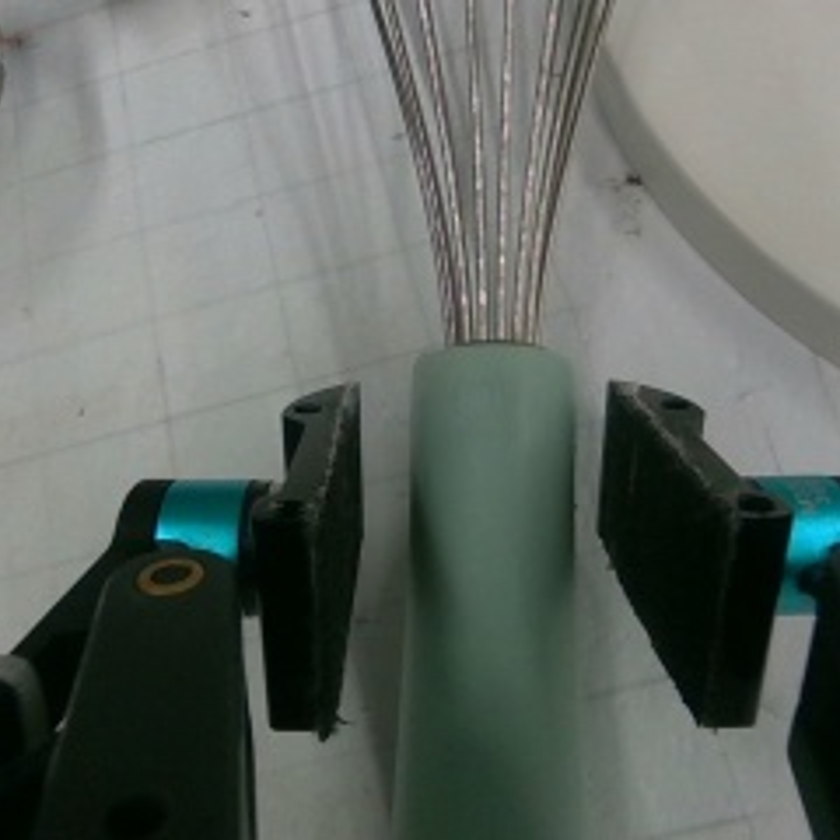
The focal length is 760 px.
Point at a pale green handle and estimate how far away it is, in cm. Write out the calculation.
Location: (491, 743)
Endpoints: (411, 593), (572, 593)
Apparent span = 572 − 411 = 161 px
Physical span ≈ 1.7 cm
Distance from the camera = focal length × physical span / apparent span = 760 × 1.7 / 161 = 8.0 cm
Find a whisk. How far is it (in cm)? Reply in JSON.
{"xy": [502, 582], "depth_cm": 7.8}
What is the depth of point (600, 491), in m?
0.096
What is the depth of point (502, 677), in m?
0.076
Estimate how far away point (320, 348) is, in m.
0.131
